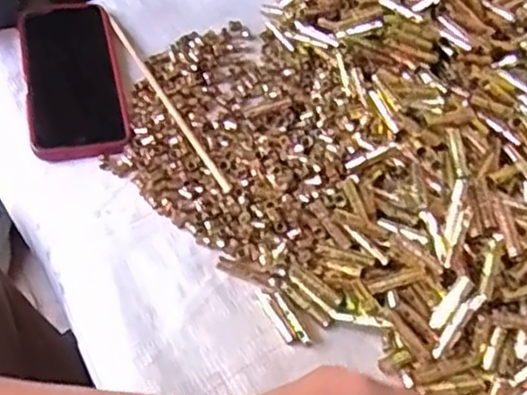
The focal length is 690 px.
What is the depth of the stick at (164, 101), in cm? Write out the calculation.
Opposite edges: (107, 17), (228, 192)
True span ≈ 18.1 cm
Apparent span = √((228 − 107)² + (192 − 17)²) = 213 px
Distance from the camera = focal length × true span / apparent span = 690 × 18.1 / 213 = 58.6 cm
